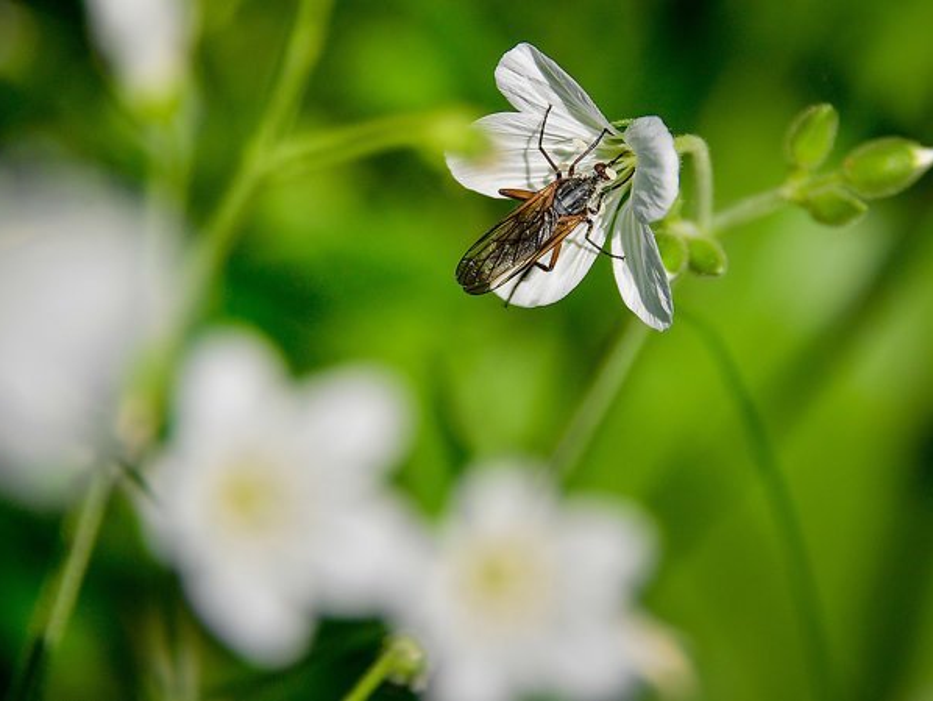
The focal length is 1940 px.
The actual length of the fly is close to 1.0cm.
The fly appears at a camera distance of 9.7cm.
The distance of the green bud cluster at pixel [854, 170] from the fly at pixel [537, 224] is about 1.6cm.
